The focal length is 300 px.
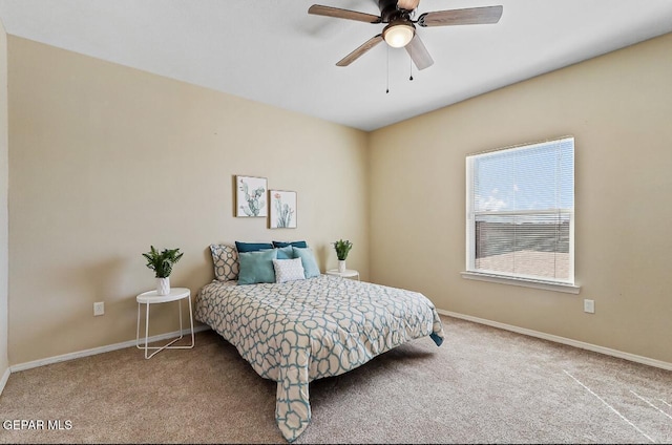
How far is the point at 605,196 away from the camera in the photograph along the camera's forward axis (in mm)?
2785

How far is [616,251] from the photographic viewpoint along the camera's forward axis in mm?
2723

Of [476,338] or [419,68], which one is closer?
[419,68]

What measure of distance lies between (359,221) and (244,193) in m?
1.99

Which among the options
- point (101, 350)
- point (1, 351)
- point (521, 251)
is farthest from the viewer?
point (521, 251)

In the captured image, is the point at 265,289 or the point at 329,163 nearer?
the point at 265,289

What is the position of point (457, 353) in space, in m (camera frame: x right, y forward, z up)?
(1.11, 2.79, -1.20)

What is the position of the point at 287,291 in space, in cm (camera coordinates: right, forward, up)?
(-47, 291, -66)

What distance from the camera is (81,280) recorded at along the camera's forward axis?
109 inches

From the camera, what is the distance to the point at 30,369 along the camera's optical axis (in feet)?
8.18

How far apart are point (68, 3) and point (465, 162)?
397 centimetres

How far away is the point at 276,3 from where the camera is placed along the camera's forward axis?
213 centimetres

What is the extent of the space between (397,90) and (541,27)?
1.45 meters

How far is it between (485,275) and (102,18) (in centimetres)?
435

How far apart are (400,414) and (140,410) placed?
1664 mm

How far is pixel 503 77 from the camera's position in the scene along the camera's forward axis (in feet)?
10.5

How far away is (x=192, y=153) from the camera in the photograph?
11.1ft

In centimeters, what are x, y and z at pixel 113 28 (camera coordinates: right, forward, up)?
(-177, 242, 154)

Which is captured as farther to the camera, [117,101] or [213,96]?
[213,96]

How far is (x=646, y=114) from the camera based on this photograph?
2.58m

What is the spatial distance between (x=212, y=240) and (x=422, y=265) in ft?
9.15

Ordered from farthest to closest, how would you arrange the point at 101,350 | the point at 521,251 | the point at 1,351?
the point at 521,251
the point at 101,350
the point at 1,351

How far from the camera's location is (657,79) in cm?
253
